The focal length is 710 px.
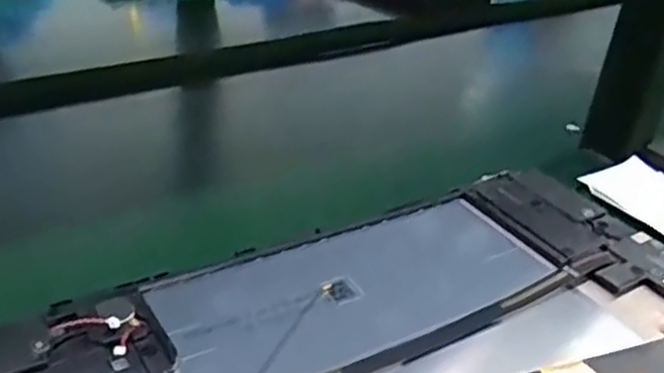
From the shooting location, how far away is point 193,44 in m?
1.101

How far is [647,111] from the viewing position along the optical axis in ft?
1.732

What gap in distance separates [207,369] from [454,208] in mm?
122

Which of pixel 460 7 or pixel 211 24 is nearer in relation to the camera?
pixel 460 7

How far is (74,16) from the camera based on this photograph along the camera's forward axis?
4.181 ft

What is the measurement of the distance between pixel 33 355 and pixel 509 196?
0.176 meters

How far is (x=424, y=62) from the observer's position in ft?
3.457

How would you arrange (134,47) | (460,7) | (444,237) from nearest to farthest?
(444,237)
(460,7)
(134,47)

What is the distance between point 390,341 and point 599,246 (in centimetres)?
9.4

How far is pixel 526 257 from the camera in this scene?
0.817 feet

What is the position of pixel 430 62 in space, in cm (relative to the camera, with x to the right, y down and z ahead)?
(14.7, -18.6, 105.5)

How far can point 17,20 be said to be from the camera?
4.063ft

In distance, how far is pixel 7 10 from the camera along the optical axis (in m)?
1.225

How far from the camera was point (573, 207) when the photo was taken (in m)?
0.272

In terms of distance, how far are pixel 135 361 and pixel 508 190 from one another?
15.9 centimetres

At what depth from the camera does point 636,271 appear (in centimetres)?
24.1

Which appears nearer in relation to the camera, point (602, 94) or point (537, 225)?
point (537, 225)

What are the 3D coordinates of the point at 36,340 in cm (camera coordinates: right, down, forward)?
(-7.8, 4.1, 18.9)

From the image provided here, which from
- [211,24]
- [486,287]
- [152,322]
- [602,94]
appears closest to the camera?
[152,322]

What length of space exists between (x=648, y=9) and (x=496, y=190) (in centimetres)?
29.0

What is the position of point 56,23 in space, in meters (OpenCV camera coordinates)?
(-0.491, -0.291, 1.268)
